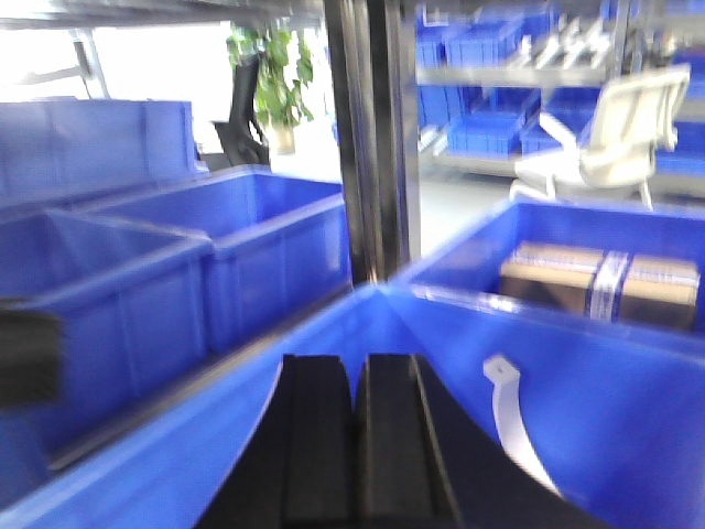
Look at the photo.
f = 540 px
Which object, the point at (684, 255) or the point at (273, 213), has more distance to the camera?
point at (273, 213)
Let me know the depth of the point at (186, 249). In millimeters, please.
664
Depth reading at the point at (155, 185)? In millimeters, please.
1221
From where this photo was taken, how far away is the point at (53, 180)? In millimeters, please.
1037
